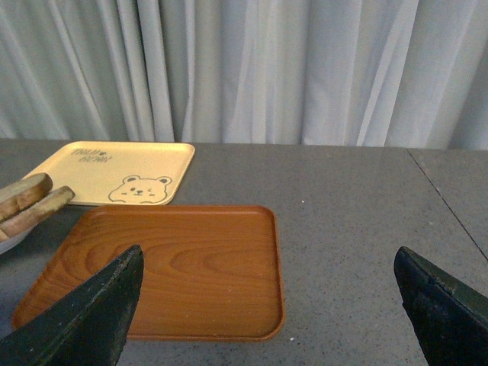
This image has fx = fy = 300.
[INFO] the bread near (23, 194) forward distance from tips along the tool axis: 10 in
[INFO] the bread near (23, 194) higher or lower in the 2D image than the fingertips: higher
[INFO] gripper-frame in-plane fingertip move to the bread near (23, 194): 11 in to the left; 5 in down
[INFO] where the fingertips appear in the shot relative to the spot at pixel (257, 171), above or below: below
